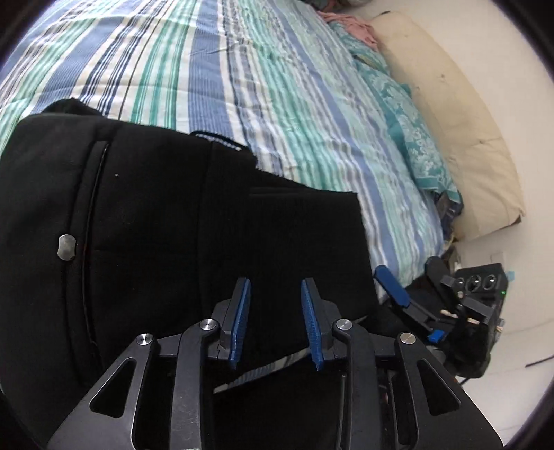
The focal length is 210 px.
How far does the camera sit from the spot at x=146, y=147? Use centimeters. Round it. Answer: Its depth is about 15 centimeters.
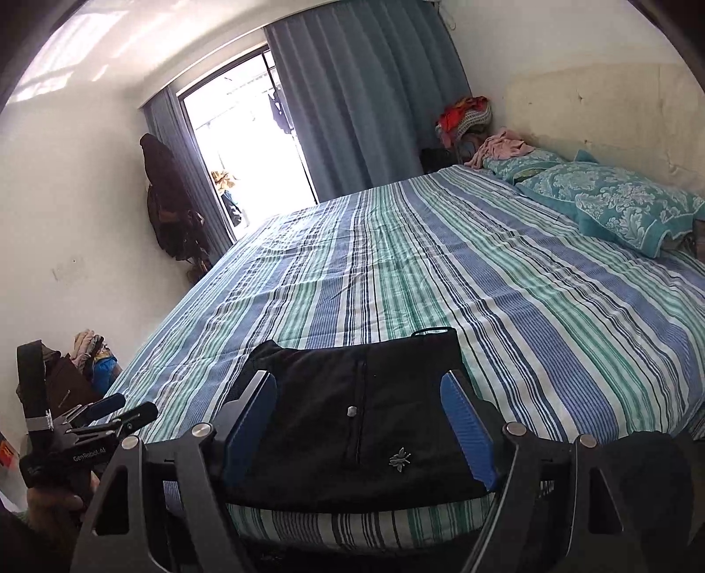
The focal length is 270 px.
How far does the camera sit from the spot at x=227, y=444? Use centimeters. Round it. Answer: Its depth is about 7 centimeters.
